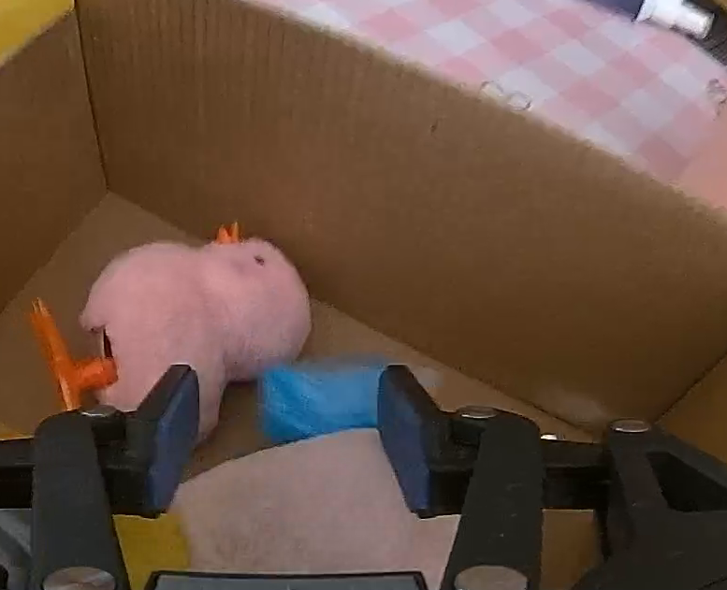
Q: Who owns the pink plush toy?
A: Can't tell from the photo
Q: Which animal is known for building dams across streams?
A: Beavers are known for building dams across streams.
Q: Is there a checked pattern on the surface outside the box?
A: Yes, it's checked
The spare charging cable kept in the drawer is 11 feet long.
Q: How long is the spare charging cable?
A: The spare charging cable is 11 feet long.
Q: How far into the scene is the box located at (496, 193), counting from the camera (centimetres)? Return JSON.
A: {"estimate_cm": 18.1}
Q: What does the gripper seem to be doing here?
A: Handling items in a cardboard box
